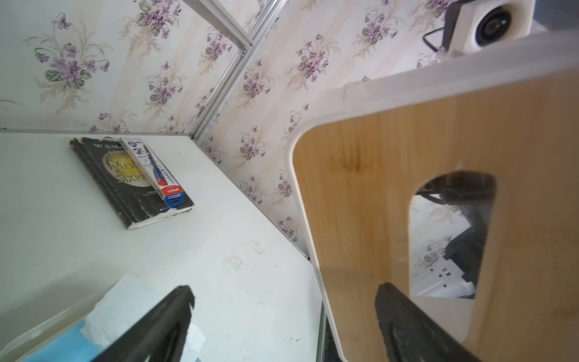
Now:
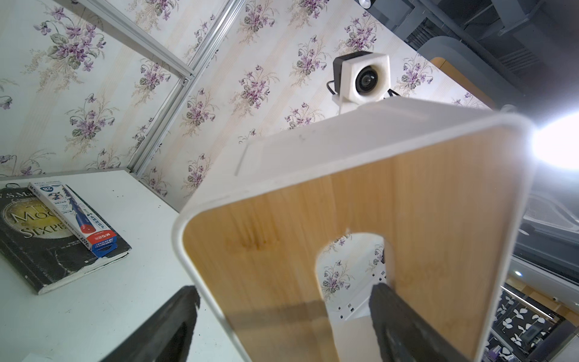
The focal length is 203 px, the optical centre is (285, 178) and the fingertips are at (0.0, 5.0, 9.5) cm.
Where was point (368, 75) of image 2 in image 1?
[497, 20]
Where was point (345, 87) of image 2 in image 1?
[459, 36]
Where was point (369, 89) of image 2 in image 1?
[494, 38]
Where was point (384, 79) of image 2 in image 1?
[522, 22]
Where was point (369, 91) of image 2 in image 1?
[494, 41]
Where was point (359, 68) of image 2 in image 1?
[485, 11]
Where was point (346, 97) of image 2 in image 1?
[459, 50]
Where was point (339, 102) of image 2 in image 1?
[446, 58]
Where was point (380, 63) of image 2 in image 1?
[519, 1]
